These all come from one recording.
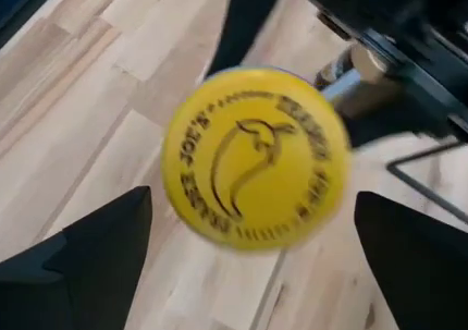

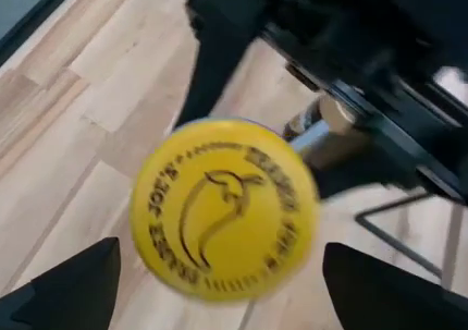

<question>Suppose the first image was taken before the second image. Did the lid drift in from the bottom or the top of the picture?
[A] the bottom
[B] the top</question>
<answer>[B]</answer>
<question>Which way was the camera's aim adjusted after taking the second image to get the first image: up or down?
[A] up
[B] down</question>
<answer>[B]</answer>
